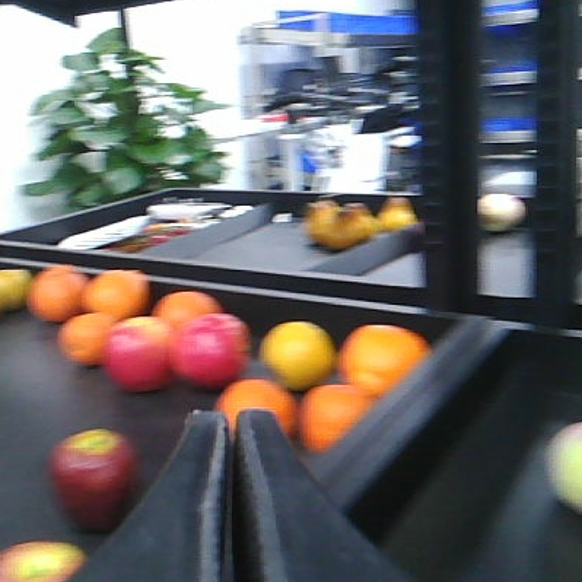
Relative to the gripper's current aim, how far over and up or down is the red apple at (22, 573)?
left by 0.126 m / down by 0.260 m
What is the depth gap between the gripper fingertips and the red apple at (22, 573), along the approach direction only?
around 0.257 m
